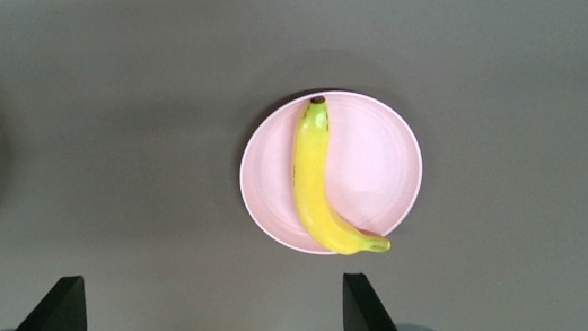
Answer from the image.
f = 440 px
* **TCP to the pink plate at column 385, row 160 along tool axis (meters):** 0.322
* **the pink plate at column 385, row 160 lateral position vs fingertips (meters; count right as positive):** +0.173
